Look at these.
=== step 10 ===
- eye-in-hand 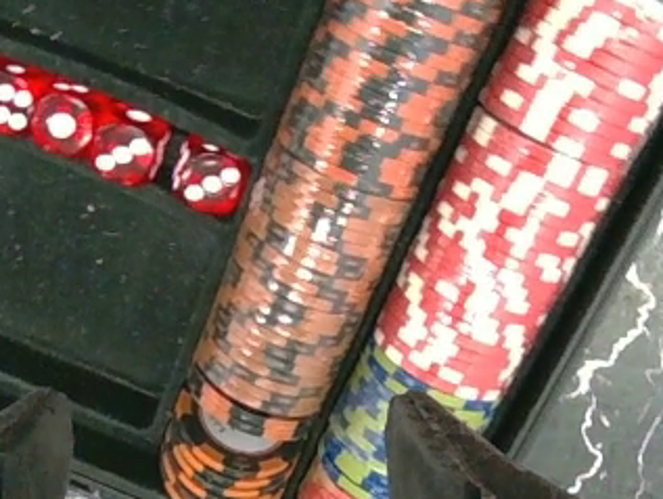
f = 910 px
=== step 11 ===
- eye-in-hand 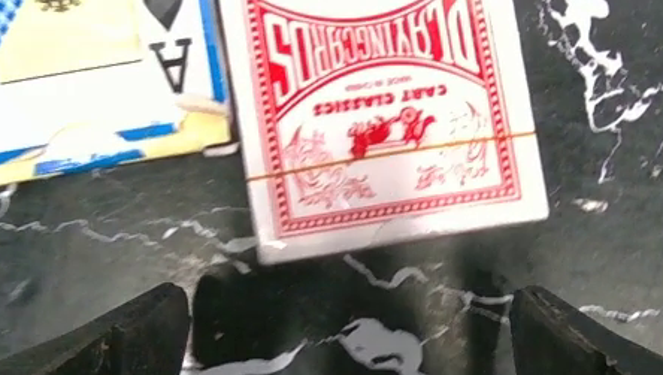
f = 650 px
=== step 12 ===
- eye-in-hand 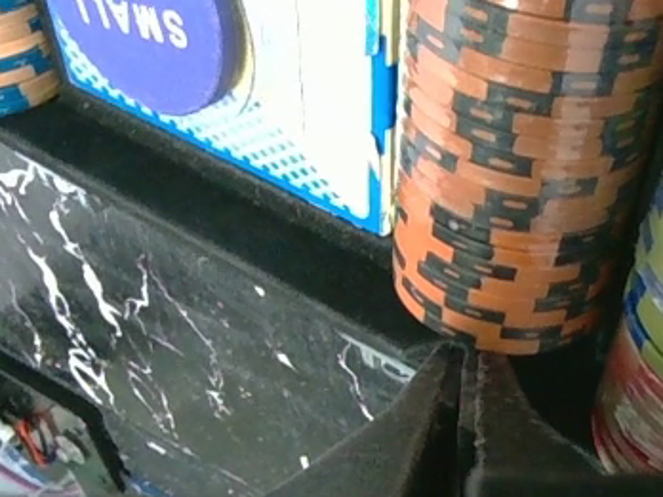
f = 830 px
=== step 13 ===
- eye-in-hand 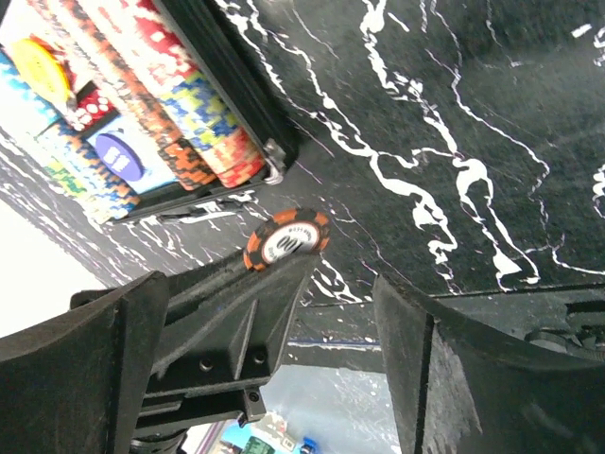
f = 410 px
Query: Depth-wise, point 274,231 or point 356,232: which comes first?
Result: Point 274,231.
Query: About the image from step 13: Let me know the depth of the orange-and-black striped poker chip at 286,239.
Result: Approximately 17.9 cm.
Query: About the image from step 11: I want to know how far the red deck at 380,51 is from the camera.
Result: Approximately 14.6 cm.
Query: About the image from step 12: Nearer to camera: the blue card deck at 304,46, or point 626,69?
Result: Point 626,69.
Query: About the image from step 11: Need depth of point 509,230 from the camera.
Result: Approximately 16.0 cm.
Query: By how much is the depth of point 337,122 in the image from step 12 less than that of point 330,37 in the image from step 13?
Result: 6.2 cm.
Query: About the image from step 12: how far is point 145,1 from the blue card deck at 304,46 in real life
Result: Approximately 2.9 cm.
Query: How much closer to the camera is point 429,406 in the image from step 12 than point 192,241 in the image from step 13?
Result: 35.8 cm.
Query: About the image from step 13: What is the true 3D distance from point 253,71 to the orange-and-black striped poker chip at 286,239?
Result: Approximately 12.9 cm.
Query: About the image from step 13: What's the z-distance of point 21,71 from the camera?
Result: Approximately 30.9 cm.
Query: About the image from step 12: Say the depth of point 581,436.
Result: Approximately 14.1 cm.
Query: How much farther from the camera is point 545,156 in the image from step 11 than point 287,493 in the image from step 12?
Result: 7.7 cm.
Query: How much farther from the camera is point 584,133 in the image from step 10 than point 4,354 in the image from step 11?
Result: 4.6 cm.
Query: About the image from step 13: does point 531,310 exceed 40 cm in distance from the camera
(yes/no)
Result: No.
